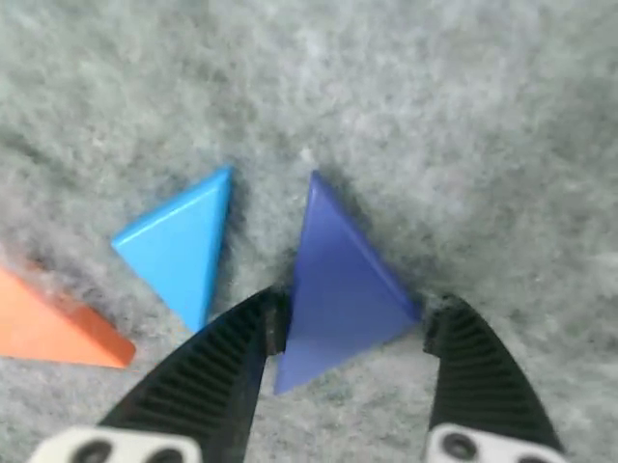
Operator: Can you tell how far point (314,220) is from the camera in cm? Use a full sentence.
Robot: The z-distance from the camera to point (314,220) is 10.2cm.
Operator: Let me know the depth of point (586,225). Use cm. Use a full sentence.
Robot: Looking through the camera, point (586,225) is about 10.3cm away.
Operator: What depth does the camera see point (221,433) at in cm? Use a full sentence.
Robot: The distance between the lens and point (221,433) is 7.9cm.
Operator: Work out how far point (583,69) is from the camera's viewpoint. Use cm. Use a full sentence.
Robot: Measured from the camera, point (583,69) is 8.7cm away.
